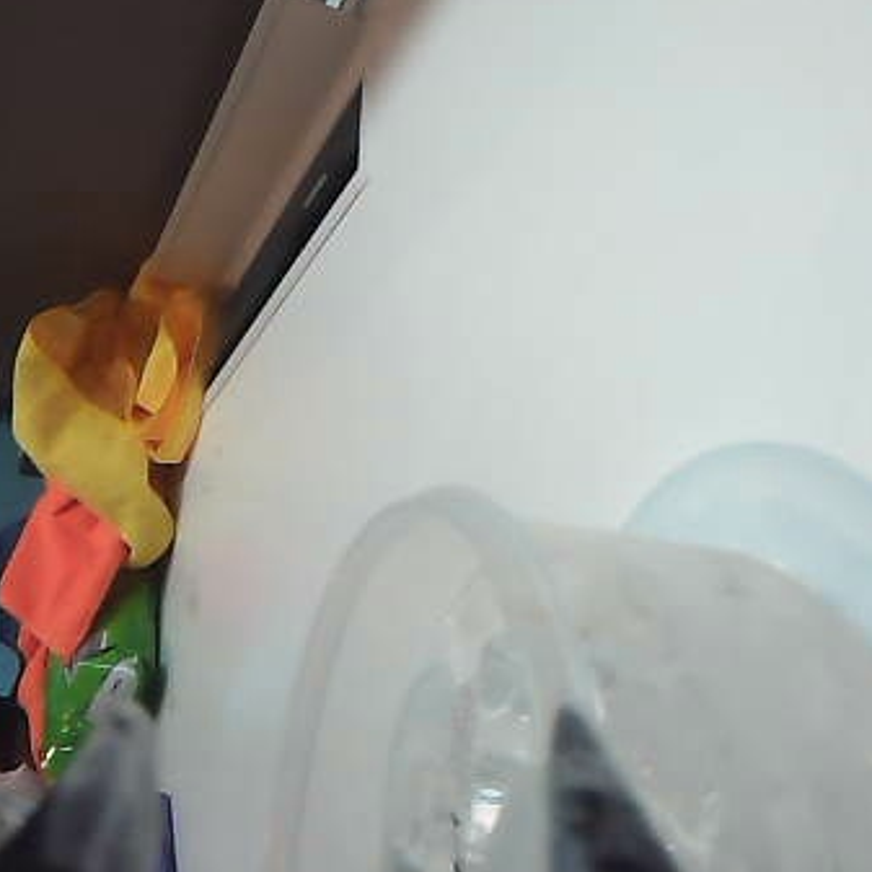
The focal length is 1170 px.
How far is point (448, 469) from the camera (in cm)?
41.7
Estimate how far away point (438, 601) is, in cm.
23.4
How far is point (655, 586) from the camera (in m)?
0.218
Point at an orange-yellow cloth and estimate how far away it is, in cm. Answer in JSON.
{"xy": [107, 371], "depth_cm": 92.6}
